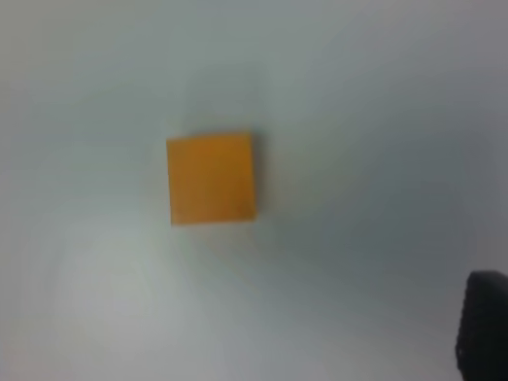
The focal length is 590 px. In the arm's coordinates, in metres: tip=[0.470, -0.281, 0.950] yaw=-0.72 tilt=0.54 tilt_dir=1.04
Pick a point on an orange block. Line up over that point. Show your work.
Orange block: pixel (211, 166)
Spot straight below the gripper: (232, 267)
Gap right in the image ≈ -0.009 m
Gap up in the image ≈ 0.048 m
Image right, in the arm's axes = (cos(yaw), sin(yaw)) = (cos(-0.72), sin(-0.72)) = (0.752, -0.659)
Image up, in the arm's axes = (-sin(yaw), cos(yaw)) = (0.659, 0.752)
Move = gap right × image right + gap up × image up = -0.009 × (0.752, -0.659) + 0.048 × (0.659, 0.752) = (0.025, 0.042) m
New position = tip + move = (0.470, -0.281) + (0.025, 0.042) = (0.495, -0.239) m
Distance to move = √(0.025² + 0.042²) = 0.049 m
Lined up before moving (within 0.02 m)? 0.049 ≥ 0.02, so no
